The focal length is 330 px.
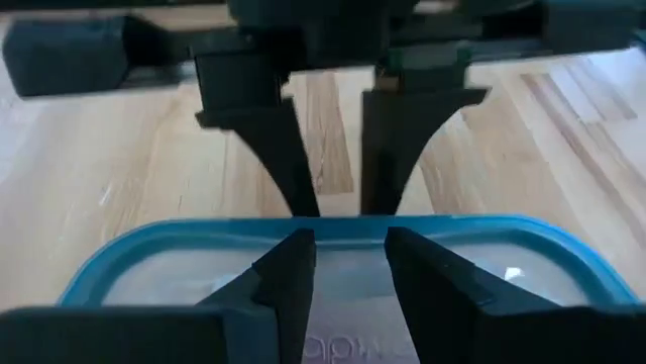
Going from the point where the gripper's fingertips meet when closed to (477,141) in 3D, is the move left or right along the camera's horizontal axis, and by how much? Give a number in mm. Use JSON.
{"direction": "right", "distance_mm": 82}

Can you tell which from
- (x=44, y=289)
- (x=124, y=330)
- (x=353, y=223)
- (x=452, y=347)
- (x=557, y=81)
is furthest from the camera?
(x=557, y=81)

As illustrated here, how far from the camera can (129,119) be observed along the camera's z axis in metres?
0.20

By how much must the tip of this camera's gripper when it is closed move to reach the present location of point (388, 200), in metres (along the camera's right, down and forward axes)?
(0.012, -0.014, 0.004)

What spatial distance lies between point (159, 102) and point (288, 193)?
14.5 cm

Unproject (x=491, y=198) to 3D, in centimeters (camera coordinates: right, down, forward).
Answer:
(8.9, 0.7, 17.5)

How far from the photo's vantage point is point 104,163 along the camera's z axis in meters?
0.18

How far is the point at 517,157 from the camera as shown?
19.1 cm

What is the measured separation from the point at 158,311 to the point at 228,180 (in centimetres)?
15.0

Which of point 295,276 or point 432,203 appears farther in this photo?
point 432,203

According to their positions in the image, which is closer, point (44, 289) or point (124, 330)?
point (124, 330)

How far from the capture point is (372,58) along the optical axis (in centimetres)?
8.5

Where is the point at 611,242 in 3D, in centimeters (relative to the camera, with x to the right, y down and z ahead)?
(14.5, 2.9, 16.4)

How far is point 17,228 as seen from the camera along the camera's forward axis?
0.513 feet

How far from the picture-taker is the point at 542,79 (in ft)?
0.76

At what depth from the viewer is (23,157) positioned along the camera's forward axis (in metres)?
0.18

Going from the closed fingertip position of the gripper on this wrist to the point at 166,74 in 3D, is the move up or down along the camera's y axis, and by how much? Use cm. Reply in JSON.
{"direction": "up", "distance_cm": 4.8}

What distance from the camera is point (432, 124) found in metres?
0.10

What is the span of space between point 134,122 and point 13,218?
0.08 m

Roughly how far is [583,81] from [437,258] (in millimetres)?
238

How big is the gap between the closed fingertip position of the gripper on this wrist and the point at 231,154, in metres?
0.11

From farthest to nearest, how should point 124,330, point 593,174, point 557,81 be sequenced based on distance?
point 557,81 > point 593,174 > point 124,330

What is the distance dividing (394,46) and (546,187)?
14.4cm

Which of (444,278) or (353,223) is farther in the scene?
(353,223)

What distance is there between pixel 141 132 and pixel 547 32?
0.20m

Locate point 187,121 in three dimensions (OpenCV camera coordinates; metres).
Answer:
(-0.085, -0.039, 0.199)

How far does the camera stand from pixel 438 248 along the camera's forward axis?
0.282 feet
